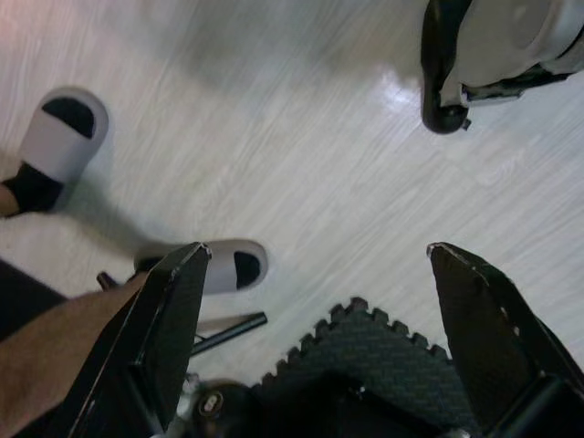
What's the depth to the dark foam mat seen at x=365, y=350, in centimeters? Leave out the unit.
73.9

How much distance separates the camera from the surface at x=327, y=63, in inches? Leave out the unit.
21.4

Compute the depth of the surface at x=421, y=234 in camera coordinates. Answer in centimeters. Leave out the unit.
63.9

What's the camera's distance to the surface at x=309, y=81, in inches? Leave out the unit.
21.9

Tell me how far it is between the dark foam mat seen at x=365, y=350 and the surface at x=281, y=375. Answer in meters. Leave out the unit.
0.180

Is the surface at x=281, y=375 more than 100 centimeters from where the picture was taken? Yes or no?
no

